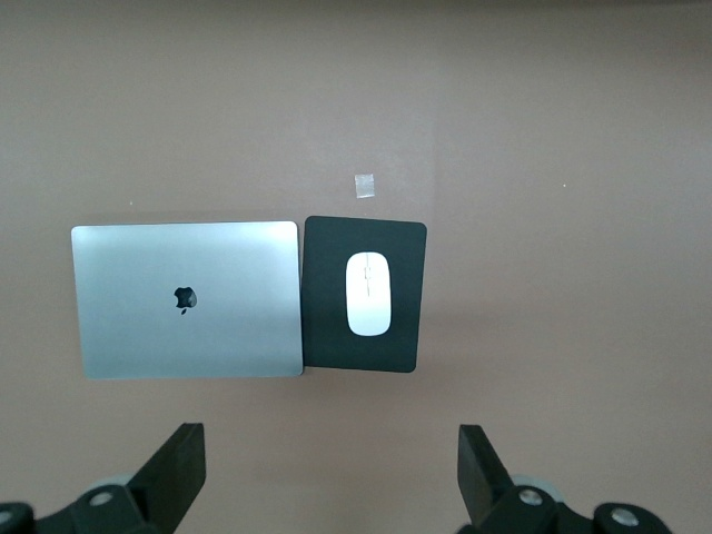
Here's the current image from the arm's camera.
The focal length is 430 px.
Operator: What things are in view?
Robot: Laptop, mouse, mouse pad, small pale piece of tape, gripper fingers
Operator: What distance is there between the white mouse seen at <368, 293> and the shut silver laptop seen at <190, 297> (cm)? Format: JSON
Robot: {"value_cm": 23.8}
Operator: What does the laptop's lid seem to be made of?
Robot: It looks like smooth silver metal.
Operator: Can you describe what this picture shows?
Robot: A closed silver laptop sits beside a white mouse on a dark mouse pad, on a plain beige surface with two black gripper fingers at the bottom edge.
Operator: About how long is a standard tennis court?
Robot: A standard tennis court is about 23.8 metres, or 78 feet, long.
